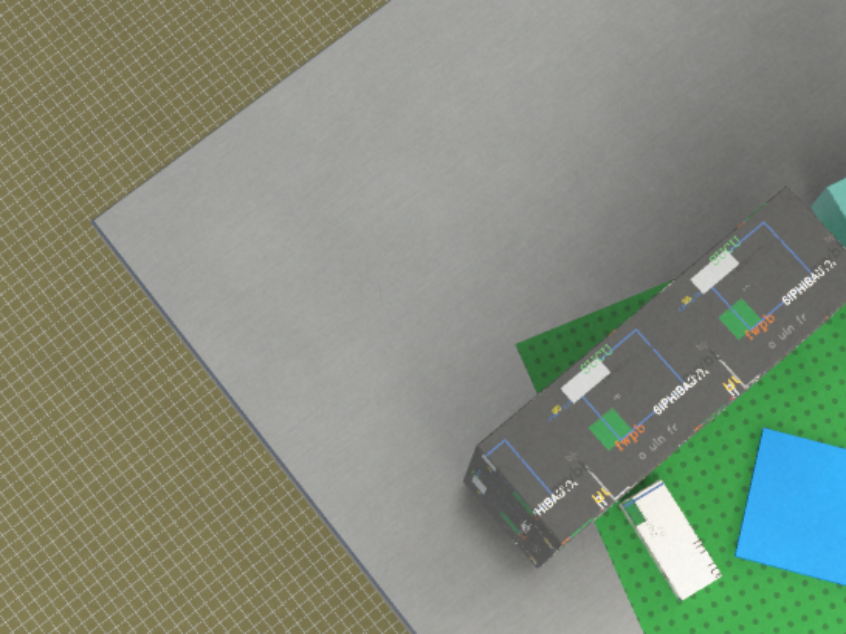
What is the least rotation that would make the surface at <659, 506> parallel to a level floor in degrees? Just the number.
0
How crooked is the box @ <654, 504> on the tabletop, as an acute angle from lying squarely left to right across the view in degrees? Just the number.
59
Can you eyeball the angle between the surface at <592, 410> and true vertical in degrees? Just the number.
90
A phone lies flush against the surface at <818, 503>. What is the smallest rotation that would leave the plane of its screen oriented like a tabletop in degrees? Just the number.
0
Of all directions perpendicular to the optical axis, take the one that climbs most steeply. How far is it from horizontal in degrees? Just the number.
13
